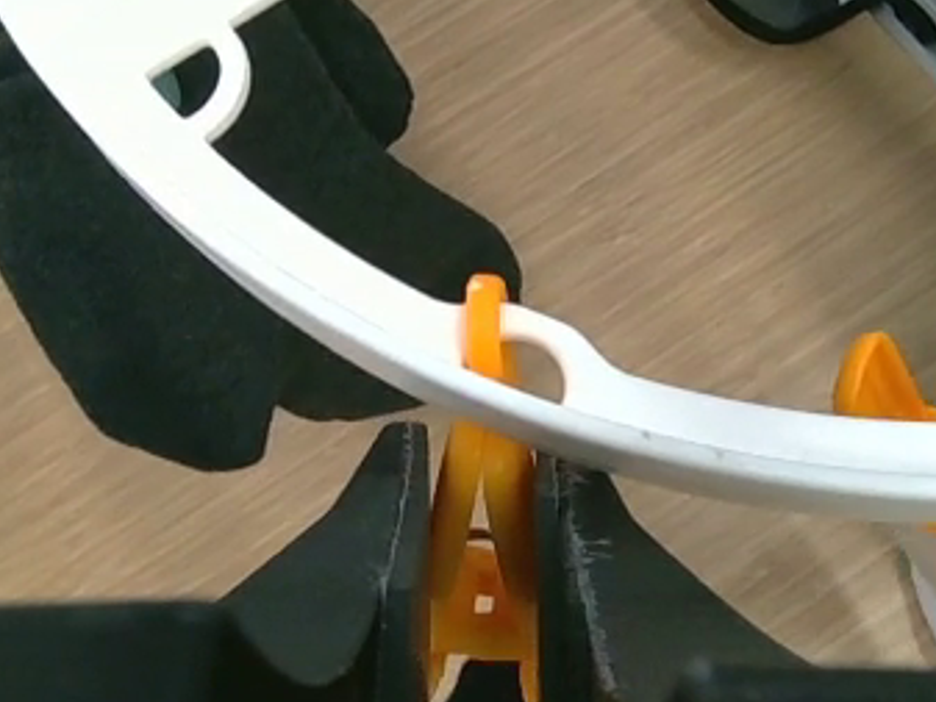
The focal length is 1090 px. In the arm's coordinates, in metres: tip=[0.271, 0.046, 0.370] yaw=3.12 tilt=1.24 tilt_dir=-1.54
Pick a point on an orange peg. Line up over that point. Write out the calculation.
Orange peg: at (481, 597)
Where the gripper would land: (489, 462)
Offset right in the image: about 0.000 m
Offset up in the image: about -0.020 m
Image right, in the arm's axes = (cos(yaw), sin(yaw)) = (cos(3.12), sin(3.12)) = (-1.000, 0.022)
Image up, in the arm's axes = (-sin(yaw), cos(yaw)) = (-0.022, -1.000)
Move = offset right * image right + offset up * image up = 0.000 * (-1.000, 0.022) + (-0.020) * (-0.022, -1.000) = (0.000, 0.020) m
Goal = tip + move = (0.271, 0.046) + (0.000, 0.020) = (0.271, 0.066) m
Length of the move = sqrt(0.000^2 + 0.020^2) = 0.02000 m
Already lined up (within 0.02 m)? 0.02000 >= 0.02, so no
